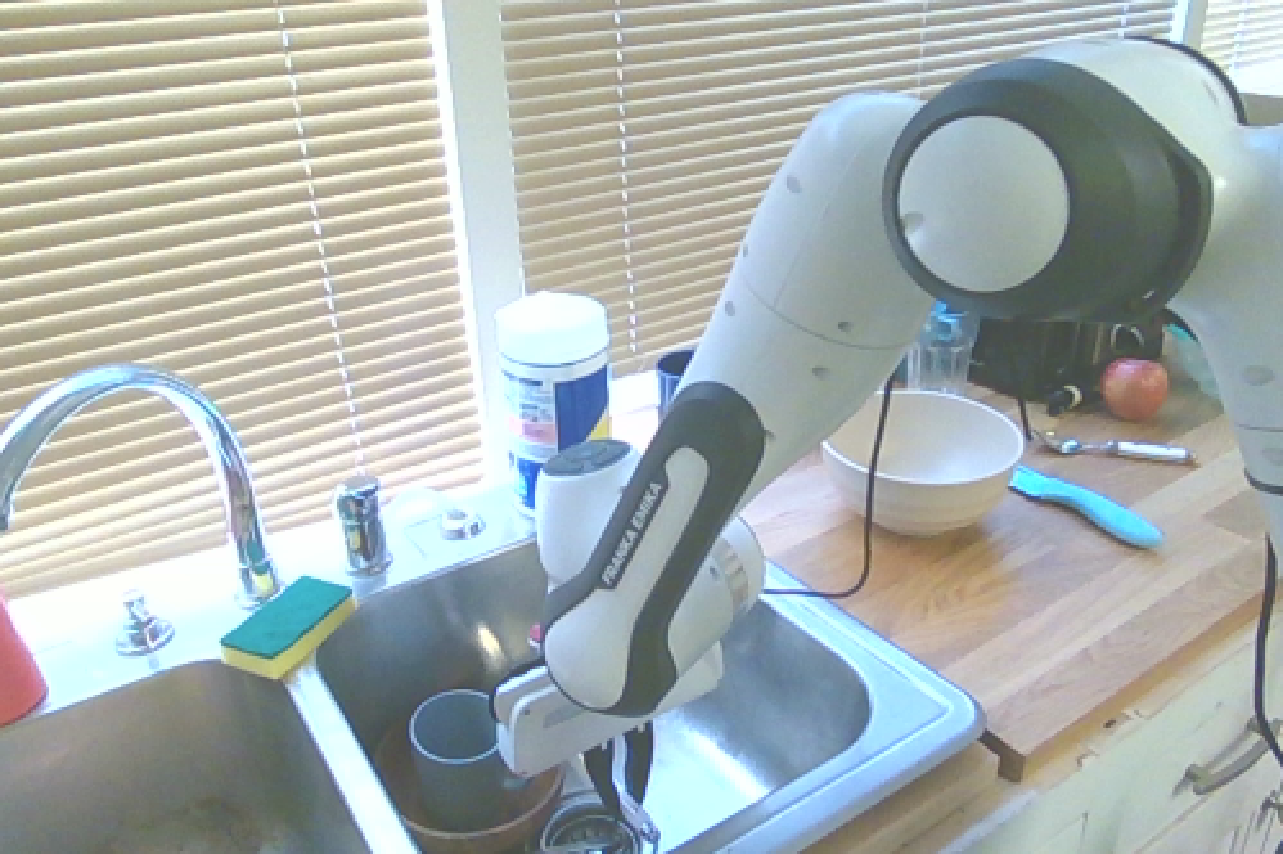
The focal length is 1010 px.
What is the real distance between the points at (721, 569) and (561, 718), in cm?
21.1
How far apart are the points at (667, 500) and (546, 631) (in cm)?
14.2
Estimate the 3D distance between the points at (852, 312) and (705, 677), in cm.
44.5
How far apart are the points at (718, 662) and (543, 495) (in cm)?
23.9
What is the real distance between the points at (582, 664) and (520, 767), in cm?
20.5
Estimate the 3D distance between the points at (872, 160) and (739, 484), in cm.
18.7
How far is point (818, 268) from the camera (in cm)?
52.0
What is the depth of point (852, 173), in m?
0.499
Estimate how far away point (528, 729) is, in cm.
78.4
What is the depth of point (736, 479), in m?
0.558
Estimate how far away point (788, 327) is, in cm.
54.3
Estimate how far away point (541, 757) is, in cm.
79.8
